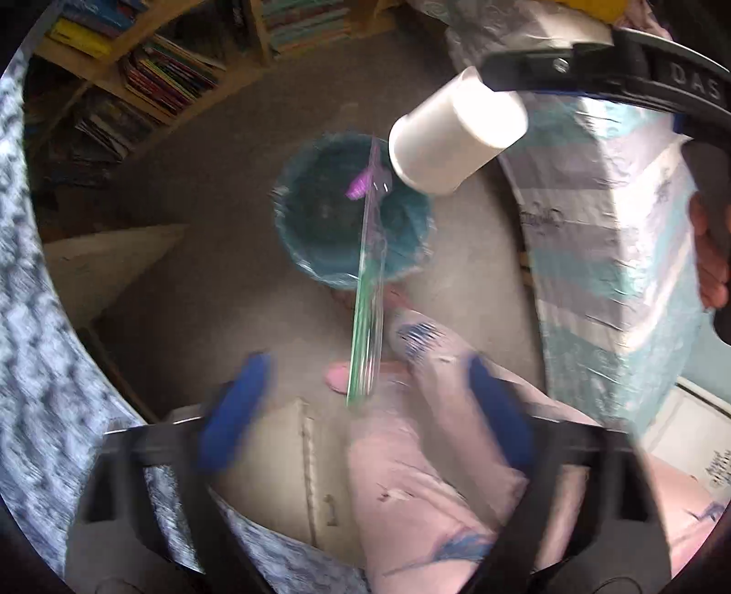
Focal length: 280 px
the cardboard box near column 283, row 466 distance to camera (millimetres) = 511
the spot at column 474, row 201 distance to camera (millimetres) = 725
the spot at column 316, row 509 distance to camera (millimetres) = 385
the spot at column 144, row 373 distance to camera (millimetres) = 632
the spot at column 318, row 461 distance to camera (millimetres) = 524
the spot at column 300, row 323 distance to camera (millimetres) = 707
